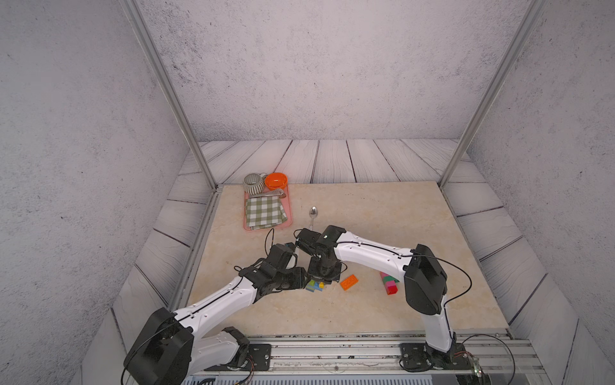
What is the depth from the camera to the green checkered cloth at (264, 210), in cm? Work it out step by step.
True size: about 17.5 cm
Edge pixels: (245, 214), (283, 207)
Apparent size = sqrt((283 - 245)^2 + (214 - 207)^2) = 39 px
Focal length: about 240 px
Distance from the camera = focal length * true size / apparent size = 240 * 17.5 / 39 = 107.7 cm
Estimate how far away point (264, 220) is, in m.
1.078
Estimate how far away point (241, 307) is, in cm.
56.0
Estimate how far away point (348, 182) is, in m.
1.265
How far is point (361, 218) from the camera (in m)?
1.104
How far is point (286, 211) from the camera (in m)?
1.120
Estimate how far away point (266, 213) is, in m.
1.114
